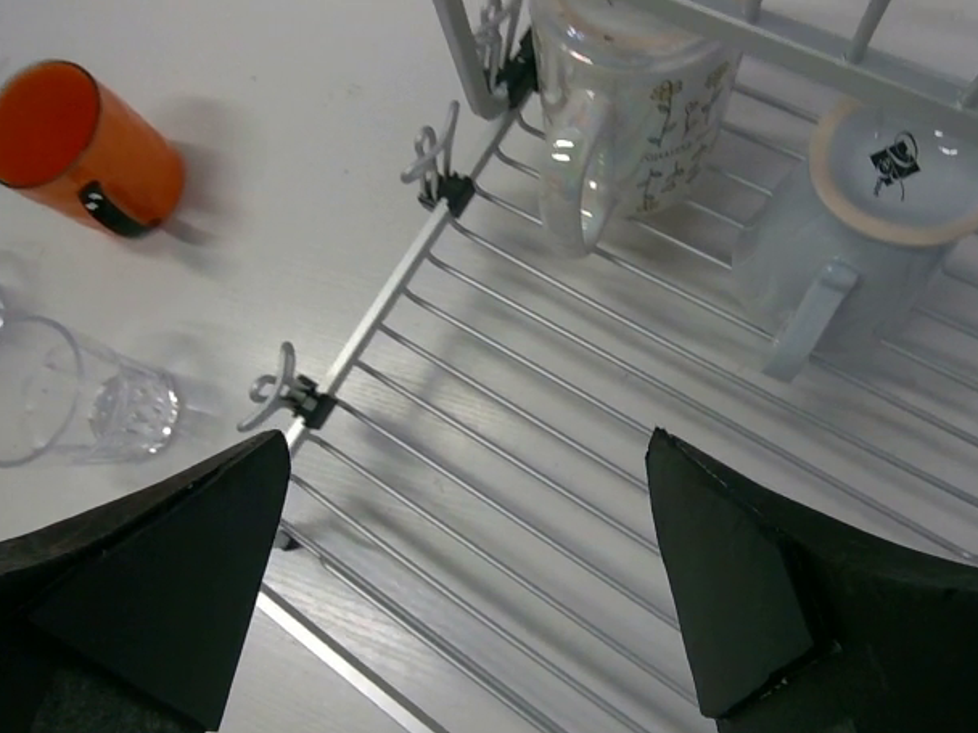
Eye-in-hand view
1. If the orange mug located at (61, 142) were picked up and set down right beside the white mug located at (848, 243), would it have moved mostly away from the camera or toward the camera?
toward the camera
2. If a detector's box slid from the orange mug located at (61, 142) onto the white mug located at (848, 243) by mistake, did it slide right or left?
right
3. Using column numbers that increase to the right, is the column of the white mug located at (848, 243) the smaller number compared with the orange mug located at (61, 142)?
no
